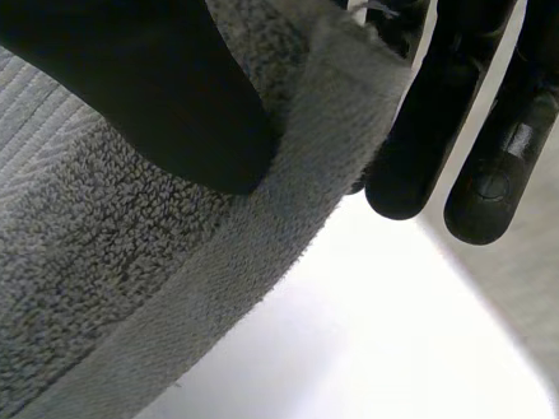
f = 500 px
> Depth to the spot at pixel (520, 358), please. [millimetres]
roughly 647 mm
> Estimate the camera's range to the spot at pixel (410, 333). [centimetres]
roughly 57 cm
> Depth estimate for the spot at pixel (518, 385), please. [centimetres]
roughly 62 cm
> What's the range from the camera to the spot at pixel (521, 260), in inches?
roughly 25 in
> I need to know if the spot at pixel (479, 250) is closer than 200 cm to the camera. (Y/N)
Y
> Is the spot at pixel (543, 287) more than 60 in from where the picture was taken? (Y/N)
N
